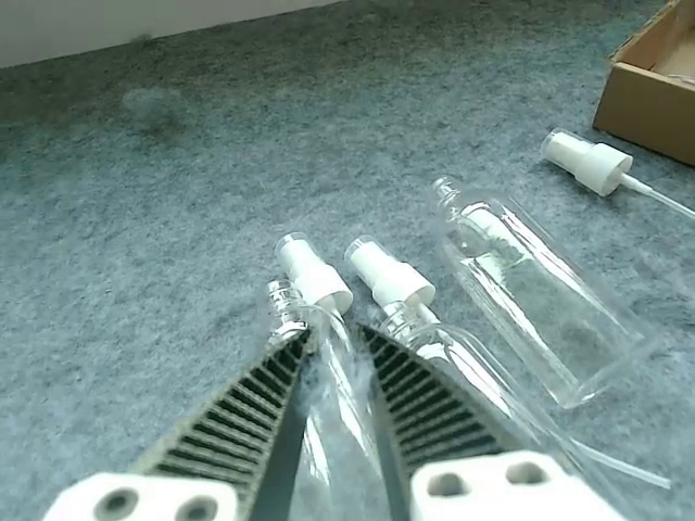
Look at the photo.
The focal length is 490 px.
The real-world length of the bottle seen at (572,333) comes to approximately 5.2 inches.
The camera's distance to the bottle seen at (572,333) comes out to 8.3 inches.
